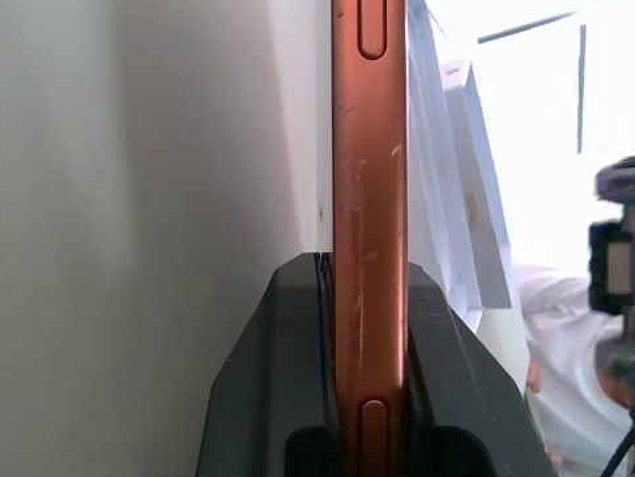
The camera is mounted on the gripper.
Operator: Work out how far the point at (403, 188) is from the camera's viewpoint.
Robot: Around 2.5in.
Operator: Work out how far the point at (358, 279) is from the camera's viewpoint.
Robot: Around 2.4in.
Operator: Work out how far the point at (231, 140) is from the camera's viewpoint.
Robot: Around 5.2in.
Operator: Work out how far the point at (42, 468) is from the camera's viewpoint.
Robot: Around 2.8in.
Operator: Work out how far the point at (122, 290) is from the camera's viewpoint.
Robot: Around 3.5in.
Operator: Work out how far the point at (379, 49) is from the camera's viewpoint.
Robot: Around 2.5in.
